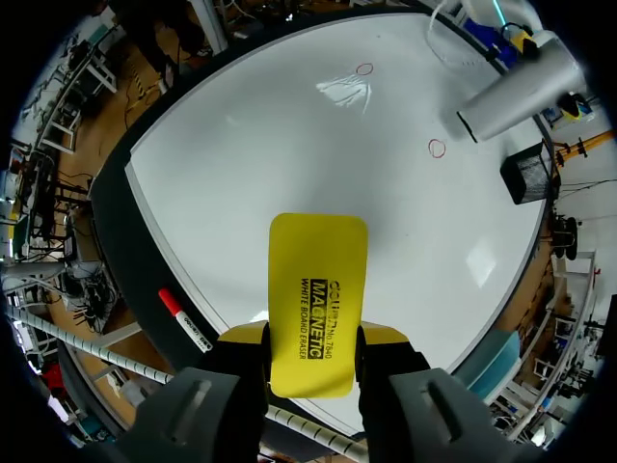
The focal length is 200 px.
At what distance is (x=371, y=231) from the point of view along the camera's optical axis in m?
0.208

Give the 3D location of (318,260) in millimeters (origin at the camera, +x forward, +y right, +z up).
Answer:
(94, 2, -12)

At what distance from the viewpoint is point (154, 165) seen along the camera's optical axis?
0.208 metres

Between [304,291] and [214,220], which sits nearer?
[304,291]

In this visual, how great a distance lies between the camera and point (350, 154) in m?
0.212

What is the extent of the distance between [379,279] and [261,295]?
0.126m

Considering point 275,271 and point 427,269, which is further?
point 427,269

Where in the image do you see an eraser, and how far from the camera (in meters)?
[318,307], 0.091 meters

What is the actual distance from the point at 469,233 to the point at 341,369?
0.240 metres

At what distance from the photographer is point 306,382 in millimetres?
87

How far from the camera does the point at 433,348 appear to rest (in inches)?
7.97

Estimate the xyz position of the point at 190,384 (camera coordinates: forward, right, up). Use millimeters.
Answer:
(43, -39, -47)

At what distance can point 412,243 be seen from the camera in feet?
0.684

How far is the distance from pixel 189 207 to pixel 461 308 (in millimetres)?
367

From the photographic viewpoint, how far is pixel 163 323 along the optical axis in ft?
0.655

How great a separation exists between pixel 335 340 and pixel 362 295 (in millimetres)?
26

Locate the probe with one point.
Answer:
(521,92)

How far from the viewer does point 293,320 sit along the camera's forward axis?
0.295ft
